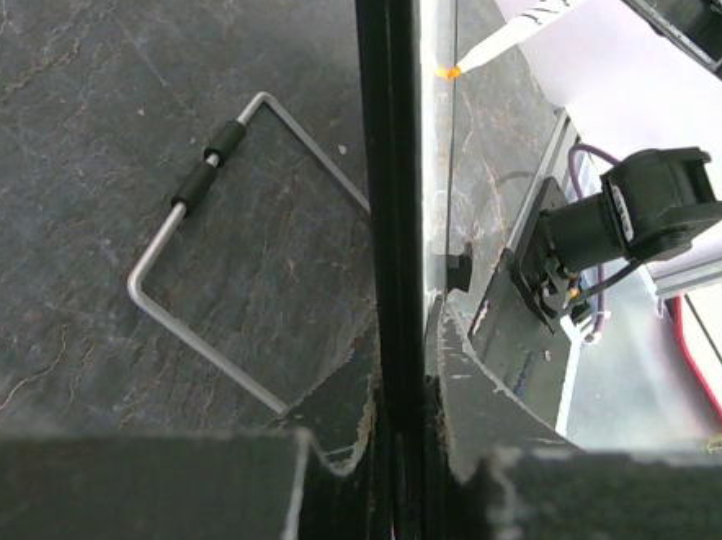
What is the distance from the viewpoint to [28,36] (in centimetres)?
24.3

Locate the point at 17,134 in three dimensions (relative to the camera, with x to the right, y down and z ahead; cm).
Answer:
(-11.8, -4.7, 22.9)

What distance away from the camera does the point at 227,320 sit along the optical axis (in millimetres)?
276

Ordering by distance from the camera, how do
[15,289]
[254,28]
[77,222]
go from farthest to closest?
[254,28] > [77,222] > [15,289]

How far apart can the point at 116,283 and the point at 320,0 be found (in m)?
0.262

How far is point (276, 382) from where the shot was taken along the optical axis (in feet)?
0.942

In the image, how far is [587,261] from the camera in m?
0.559

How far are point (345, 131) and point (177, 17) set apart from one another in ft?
0.398

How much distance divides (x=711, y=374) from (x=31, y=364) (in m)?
0.947

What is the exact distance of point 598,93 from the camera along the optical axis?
2.589 feet

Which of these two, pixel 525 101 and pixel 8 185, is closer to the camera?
pixel 8 185

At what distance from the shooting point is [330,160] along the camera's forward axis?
14.58 inches

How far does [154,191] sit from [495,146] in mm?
393

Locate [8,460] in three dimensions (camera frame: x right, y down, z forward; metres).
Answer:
(-0.018, 0.010, 0.035)

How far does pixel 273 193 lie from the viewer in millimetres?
323

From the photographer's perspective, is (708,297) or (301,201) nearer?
(301,201)

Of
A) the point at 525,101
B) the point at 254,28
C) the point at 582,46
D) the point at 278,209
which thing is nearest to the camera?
the point at 278,209

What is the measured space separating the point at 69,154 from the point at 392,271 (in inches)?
7.90

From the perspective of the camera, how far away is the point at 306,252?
32.9 cm

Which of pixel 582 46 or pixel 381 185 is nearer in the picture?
pixel 381 185

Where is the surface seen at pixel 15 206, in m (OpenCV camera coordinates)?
(-0.114, -0.022, 0.221)

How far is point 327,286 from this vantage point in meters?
0.334

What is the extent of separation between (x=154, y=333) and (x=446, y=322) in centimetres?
14.9
